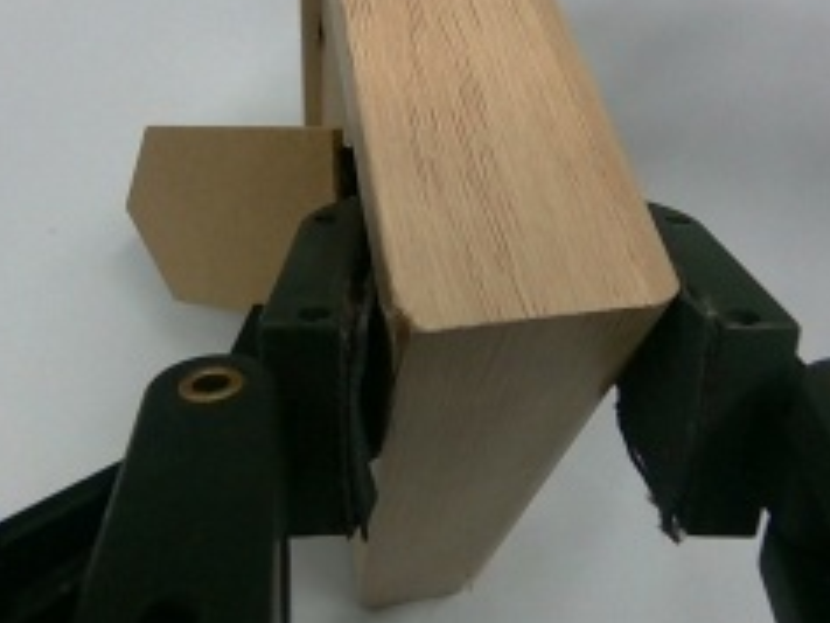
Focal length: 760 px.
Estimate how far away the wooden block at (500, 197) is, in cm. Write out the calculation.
True span ≈ 2.4 cm
Opposite edges: (367, 209), (635, 186)
Apparent span = √((635 − 367)² + (209 − 186)²) = 269 px
Depth = focal length × true span ÷ apparent span = 760 × 2.4 ÷ 269 = 6.8 cm
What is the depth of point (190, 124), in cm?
24.4
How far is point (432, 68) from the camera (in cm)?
7.4
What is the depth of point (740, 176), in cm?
23.1
